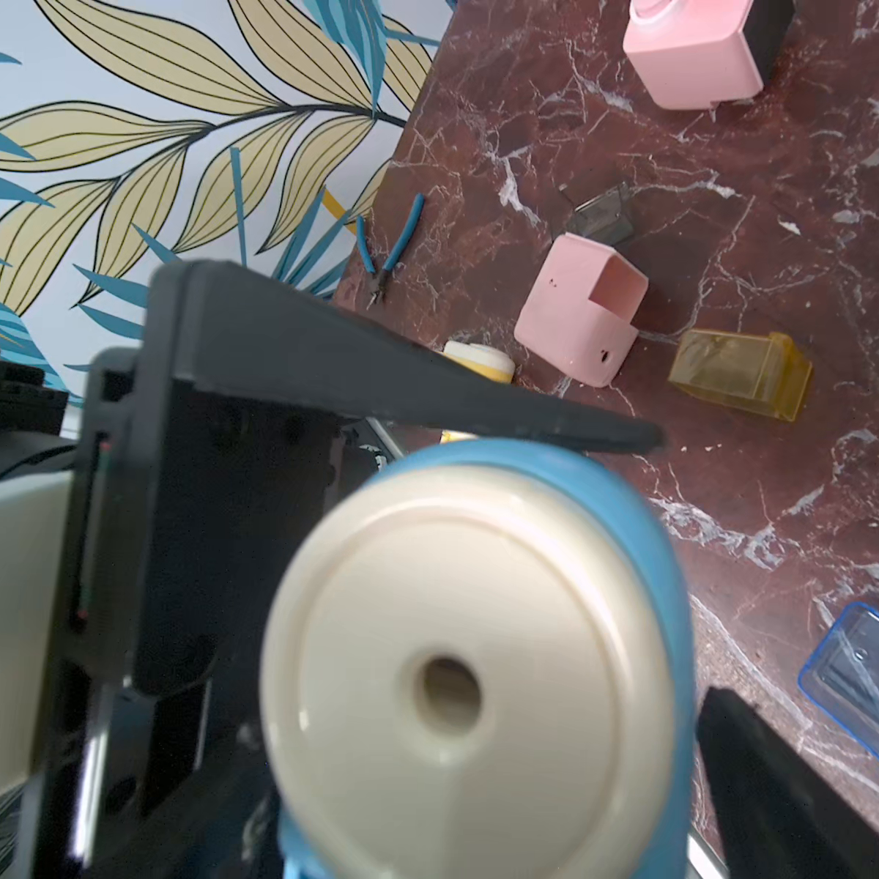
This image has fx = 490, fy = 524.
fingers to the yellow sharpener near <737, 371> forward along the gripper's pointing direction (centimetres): 18
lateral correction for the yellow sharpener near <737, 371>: right
